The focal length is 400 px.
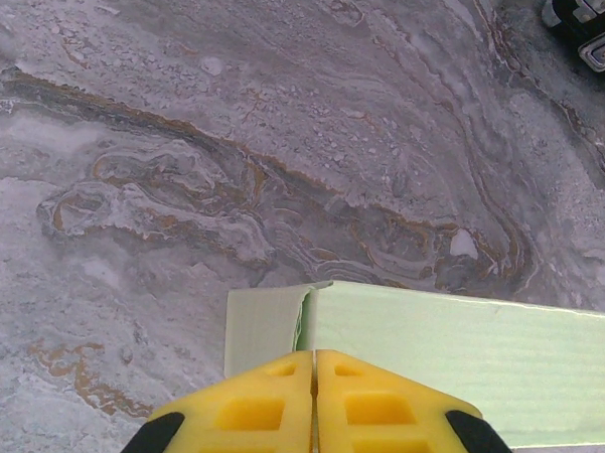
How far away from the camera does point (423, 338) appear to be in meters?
0.110

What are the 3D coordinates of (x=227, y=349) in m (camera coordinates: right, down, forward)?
(-0.035, 0.057, 0.184)

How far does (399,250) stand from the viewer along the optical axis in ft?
0.746

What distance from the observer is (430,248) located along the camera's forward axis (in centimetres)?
23.5

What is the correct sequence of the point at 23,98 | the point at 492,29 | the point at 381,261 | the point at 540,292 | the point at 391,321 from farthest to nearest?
1. the point at 492,29
2. the point at 540,292
3. the point at 381,261
4. the point at 23,98
5. the point at 391,321

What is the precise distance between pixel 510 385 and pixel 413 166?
5.86 inches

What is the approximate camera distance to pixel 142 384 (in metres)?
0.173

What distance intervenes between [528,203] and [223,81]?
0.215 metres

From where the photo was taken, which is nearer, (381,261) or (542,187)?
(381,261)

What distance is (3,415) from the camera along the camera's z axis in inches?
6.10

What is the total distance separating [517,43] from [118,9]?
27.0 cm

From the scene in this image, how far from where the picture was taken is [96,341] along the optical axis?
169 mm

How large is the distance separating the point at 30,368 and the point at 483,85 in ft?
0.995

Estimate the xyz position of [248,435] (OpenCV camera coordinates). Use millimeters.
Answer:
(-8, 31, 58)

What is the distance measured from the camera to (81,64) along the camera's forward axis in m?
0.183

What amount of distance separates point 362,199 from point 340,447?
0.585ft

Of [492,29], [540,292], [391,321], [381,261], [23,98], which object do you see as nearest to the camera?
[391,321]

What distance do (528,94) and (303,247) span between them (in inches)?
8.33

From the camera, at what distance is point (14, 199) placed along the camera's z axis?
16.6 centimetres

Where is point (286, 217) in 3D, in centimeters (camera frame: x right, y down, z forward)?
(-0.8, -0.4, 20.7)

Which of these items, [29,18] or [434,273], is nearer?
[29,18]

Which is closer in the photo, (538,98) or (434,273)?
(434,273)

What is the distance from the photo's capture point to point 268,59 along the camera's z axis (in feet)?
0.710
